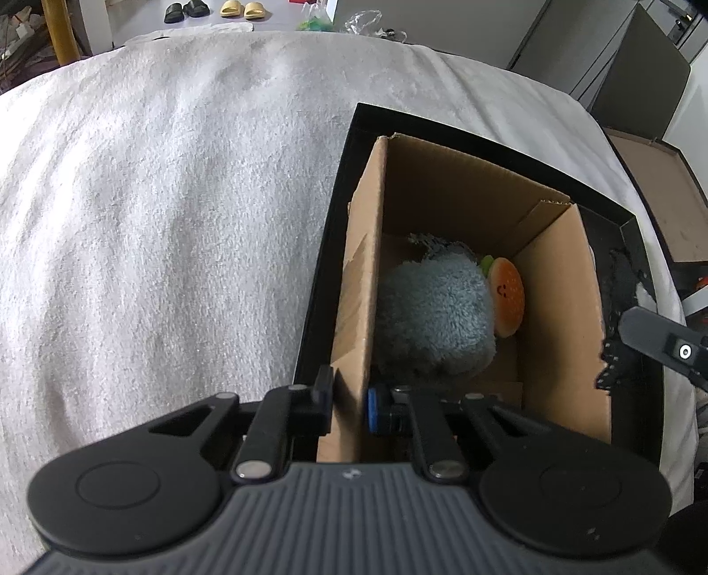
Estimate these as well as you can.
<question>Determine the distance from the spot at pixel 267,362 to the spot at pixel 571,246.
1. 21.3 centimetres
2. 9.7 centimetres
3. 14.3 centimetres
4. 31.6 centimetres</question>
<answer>1</answer>
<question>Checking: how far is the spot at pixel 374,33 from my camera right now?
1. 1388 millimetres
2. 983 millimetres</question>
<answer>2</answer>
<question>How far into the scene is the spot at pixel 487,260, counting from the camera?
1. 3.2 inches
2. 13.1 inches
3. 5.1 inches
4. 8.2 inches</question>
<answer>4</answer>
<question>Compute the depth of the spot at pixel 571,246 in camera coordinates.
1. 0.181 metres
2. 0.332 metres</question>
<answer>1</answer>
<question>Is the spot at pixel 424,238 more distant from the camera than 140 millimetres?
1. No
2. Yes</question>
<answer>2</answer>
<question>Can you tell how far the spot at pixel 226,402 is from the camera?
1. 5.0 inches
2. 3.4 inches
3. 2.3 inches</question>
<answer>2</answer>
